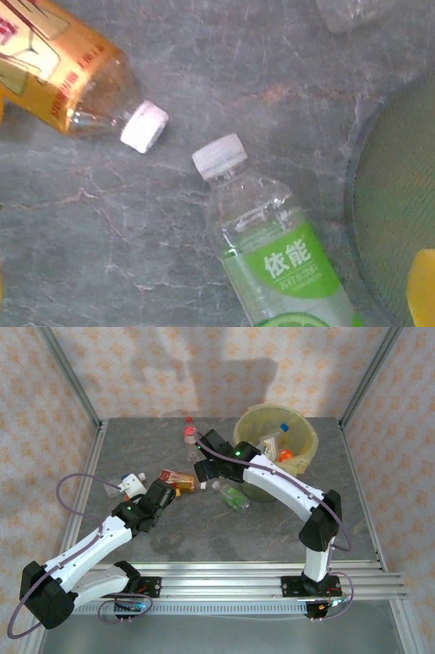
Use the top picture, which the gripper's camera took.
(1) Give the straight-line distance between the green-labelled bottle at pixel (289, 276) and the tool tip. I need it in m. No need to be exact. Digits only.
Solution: 0.17
